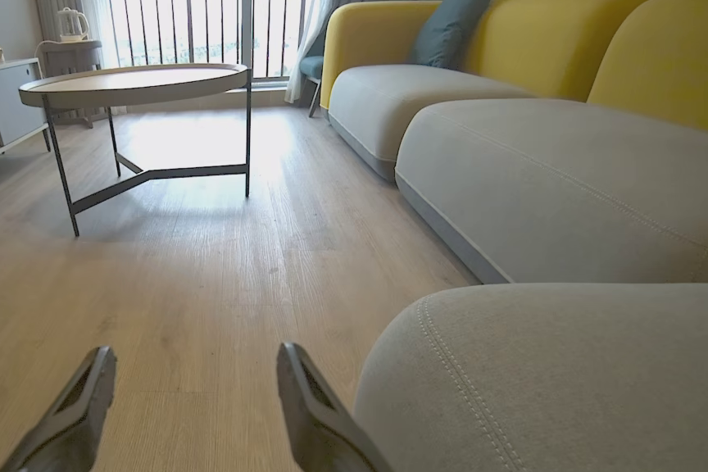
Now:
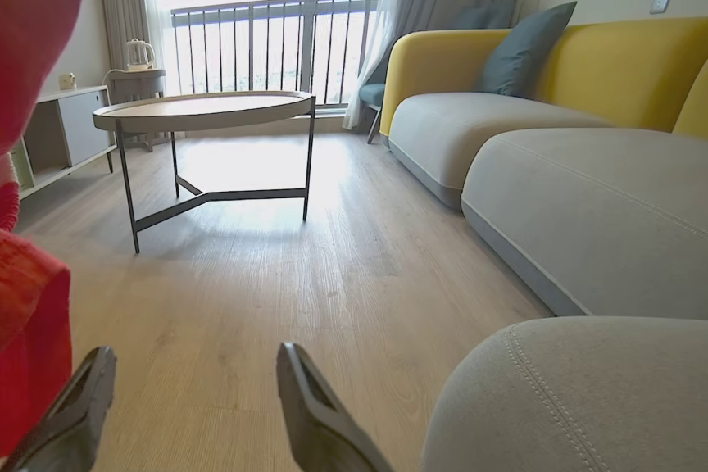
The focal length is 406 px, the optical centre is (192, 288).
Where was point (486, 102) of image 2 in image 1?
[417, 74]
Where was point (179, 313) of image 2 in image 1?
[120, 297]
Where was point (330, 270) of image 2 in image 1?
[271, 246]
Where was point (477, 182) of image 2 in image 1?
[408, 154]
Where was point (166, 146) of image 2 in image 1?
[106, 122]
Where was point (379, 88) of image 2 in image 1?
[318, 61]
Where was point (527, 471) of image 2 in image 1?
[433, 440]
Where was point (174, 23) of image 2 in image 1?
out of view
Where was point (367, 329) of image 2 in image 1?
[305, 303]
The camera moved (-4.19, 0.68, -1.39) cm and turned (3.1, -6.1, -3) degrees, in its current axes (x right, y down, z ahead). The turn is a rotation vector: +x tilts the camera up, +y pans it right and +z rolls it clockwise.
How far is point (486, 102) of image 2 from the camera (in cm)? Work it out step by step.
In image 1: (417, 74)
Lens distortion: small
Corrected for the turn = (417, 74) rotated by (-3.1, 6.1, 3) degrees = (481, 101)
Shift in x = 481 - 486 = -5 px, too small to triangulate
Estimated depth: about 164.6 cm
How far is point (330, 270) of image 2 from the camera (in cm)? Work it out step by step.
In image 1: (271, 246)
Lens distortion: small
Corrected for the turn = (271, 246) rotated by (-3.1, 6.1, 3) degrees = (318, 273)
Shift in x = 318 - 330 = -12 px
Pixels from centre = 318 - 192 = 126 px
Depth = (focal length * move right - pixels from centre * move ahead) / shift = (406 * (-4.19) - 126 * (-1.39)) / (-12) = (-1701.14 - (-175.14)) / (-12) = -1526 / (-12) = 127.2 cm
